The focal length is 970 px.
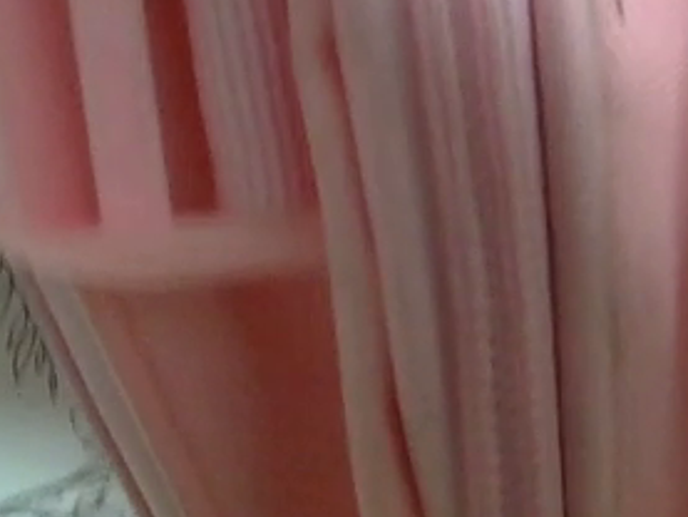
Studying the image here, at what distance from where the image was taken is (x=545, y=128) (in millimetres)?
73

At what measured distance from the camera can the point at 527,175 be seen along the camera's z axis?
0.073 m

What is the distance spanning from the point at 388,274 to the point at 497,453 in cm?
1.7

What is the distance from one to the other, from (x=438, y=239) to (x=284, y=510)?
3.4 centimetres

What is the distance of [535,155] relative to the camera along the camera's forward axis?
73mm

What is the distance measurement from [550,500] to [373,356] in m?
0.019

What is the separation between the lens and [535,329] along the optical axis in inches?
2.93

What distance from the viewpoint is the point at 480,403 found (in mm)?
75

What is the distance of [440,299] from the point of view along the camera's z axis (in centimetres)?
7.5

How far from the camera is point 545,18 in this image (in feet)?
0.237

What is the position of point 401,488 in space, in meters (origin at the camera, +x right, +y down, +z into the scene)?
(0.005, 0.019, 0.079)

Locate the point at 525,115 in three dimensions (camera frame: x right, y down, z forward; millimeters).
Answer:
(13, -10, 72)

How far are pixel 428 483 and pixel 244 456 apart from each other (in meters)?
0.022

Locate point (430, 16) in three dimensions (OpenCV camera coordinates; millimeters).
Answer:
(6, -17, 72)

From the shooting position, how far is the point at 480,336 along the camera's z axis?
0.246 ft

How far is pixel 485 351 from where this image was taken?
0.075 meters

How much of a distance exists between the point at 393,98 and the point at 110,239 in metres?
0.027

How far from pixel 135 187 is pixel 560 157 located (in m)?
0.034
